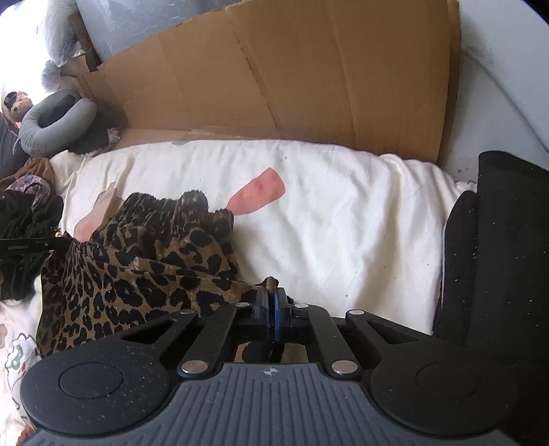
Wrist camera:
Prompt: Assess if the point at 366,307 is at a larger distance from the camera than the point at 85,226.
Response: No.

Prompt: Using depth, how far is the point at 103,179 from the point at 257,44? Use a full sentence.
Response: In the real scene, the point at 103,179 and the point at 257,44 are separated by 14.7 in, point to point.

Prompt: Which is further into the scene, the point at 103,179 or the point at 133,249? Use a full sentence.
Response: Measured from the camera, the farther of the point at 103,179 and the point at 133,249 is the point at 103,179.

